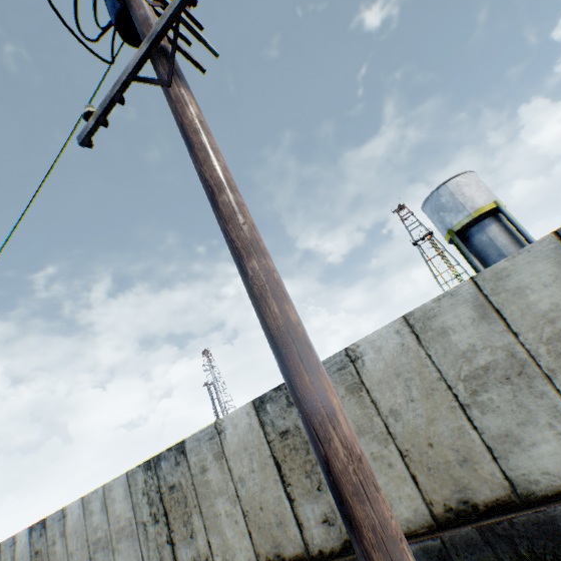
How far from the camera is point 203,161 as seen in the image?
213 centimetres

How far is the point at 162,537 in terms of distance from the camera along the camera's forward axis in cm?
791

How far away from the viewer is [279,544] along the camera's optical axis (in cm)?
622

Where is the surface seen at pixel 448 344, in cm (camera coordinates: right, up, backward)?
(266, -100, -508)

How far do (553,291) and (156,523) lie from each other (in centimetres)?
972

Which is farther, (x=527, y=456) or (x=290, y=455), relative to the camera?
(x=290, y=455)

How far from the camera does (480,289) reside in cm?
493

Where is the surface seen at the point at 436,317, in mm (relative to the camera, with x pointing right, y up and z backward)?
(2542, -590, -5222)

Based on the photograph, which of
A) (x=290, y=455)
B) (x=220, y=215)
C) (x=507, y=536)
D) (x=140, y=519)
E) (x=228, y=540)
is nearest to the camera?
(x=220, y=215)

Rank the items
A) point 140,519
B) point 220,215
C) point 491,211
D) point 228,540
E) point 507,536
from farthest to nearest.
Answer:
point 491,211, point 140,519, point 228,540, point 507,536, point 220,215

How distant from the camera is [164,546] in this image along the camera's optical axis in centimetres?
783

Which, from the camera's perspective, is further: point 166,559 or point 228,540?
point 166,559

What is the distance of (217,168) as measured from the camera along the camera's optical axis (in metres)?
2.09

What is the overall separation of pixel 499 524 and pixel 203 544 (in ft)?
19.6

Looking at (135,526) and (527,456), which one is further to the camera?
(135,526)

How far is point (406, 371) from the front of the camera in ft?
17.6

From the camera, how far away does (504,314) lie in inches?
186

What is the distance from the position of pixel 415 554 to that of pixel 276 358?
5416mm

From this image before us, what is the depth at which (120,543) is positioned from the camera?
870 centimetres

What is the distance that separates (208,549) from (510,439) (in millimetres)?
6527

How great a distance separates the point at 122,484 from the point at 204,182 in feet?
33.0

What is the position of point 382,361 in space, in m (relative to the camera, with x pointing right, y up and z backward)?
(1.77, -1.40, -5.60)

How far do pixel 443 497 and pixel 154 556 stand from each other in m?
7.18
